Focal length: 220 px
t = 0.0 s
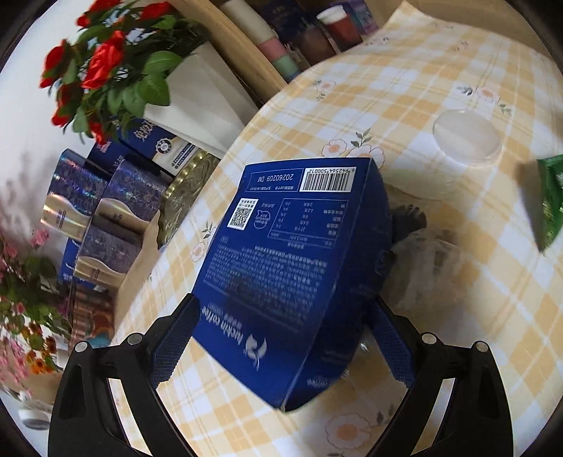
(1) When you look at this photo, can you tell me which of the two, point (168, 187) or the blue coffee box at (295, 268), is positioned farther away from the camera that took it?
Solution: point (168, 187)
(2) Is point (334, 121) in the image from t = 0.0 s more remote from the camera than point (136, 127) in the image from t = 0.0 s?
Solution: no
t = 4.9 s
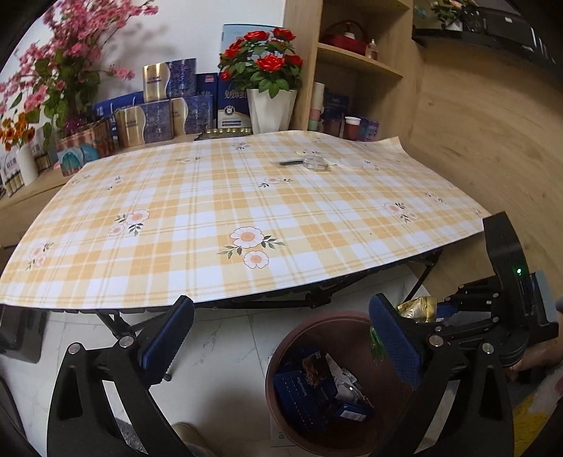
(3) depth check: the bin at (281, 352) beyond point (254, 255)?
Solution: yes
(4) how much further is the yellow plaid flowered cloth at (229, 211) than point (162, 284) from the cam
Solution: roughly 0.107 meters
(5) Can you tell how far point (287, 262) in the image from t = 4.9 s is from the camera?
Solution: roughly 0.232 meters
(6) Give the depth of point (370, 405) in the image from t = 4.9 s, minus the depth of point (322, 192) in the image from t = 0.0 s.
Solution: 0.183 meters
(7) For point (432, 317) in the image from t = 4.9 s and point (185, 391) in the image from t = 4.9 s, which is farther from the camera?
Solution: point (185, 391) in the image from t = 4.9 s
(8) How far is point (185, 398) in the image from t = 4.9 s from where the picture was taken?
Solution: roughly 0.439 meters
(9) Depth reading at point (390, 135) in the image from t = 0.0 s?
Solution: roughly 0.165 meters
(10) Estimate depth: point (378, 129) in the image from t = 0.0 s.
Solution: roughly 0.176 meters
